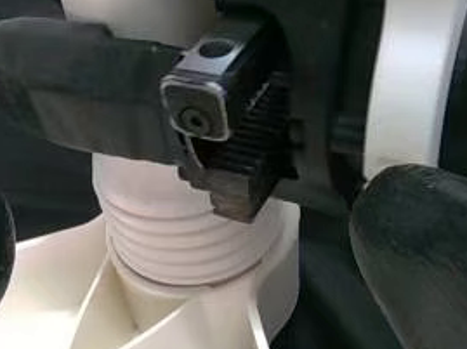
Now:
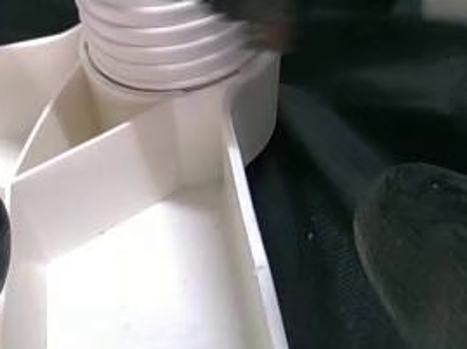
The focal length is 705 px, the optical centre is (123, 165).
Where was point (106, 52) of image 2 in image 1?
[130, 250]
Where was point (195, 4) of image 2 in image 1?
[211, 215]
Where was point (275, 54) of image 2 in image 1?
[289, 236]
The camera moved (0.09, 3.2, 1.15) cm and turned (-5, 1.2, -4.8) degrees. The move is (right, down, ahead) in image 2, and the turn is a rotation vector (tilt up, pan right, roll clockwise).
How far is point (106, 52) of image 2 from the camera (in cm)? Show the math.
Match in image 1: (130, 250)
Lens distortion: small
Corrected for the turn = (130, 250) rotated by (5, -1.2, 4.8) degrees = (111, 188)
Shift in y = 188 - 52 = 136 px
Pixels from centre = 188 - 165 = 23 px
Depth = (focal length * move down - pixels from centre * move ahead) / shift = (705 * 3.2 - 23 * 1.15) / 136 = (2256 - 26.45) / 136 = 2229.55 / 136 = 16.4 cm
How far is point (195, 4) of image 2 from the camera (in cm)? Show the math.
Match in image 1: (211, 215)
Lens distortion: small
Corrected for the turn = (211, 215) rotated by (5, -1.2, 4.8) degrees = (194, 160)
Shift in y = 160 - 4 = 156 px
Pixels from centre = 160 - 165 = -5 px
Depth = (focal length * move down - pixels from centre * move ahead) / shift = (705 * 3.2 - (-5) * 1.15) / 156 = (2256 - (-5.75)) / 156 = 2261.75 / 156 = 14.5 cm
